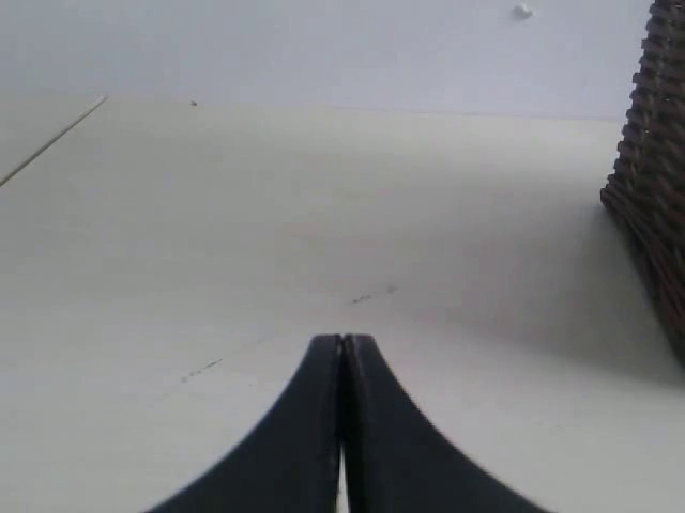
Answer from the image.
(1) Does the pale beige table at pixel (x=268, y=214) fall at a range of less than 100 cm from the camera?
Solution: yes
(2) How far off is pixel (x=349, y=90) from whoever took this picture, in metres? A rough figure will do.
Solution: 0.66 m
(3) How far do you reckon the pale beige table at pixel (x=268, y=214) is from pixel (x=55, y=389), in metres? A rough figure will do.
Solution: 0.22 m
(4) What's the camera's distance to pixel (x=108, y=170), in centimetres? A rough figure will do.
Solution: 54 cm
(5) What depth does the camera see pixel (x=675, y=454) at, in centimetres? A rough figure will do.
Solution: 28 cm
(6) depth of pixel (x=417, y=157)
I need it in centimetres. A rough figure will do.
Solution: 57 cm
